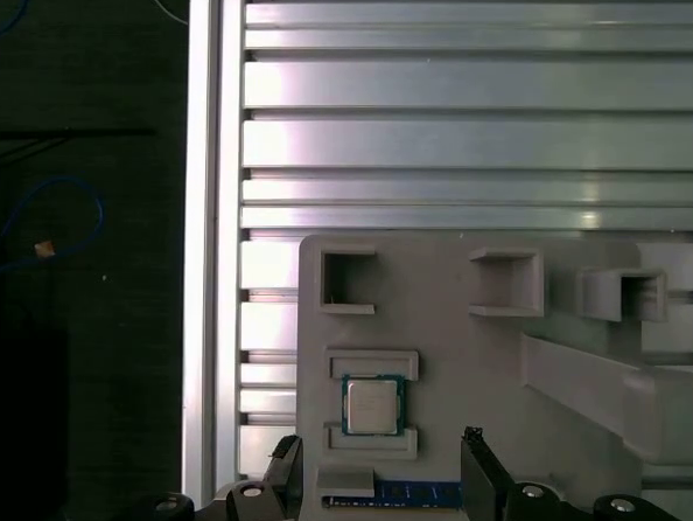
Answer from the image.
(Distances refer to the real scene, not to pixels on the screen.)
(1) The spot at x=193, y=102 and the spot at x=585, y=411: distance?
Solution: 29.5 cm
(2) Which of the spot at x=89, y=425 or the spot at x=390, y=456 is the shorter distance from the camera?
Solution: the spot at x=390, y=456
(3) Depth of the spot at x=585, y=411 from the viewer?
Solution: 21.0 cm
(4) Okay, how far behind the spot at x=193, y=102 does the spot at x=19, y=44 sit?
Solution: 92.0 cm
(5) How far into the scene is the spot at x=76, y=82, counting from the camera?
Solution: 121.9 cm
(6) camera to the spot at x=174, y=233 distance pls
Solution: 118.5 cm
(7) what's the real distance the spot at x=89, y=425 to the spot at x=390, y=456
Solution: 115.6 cm
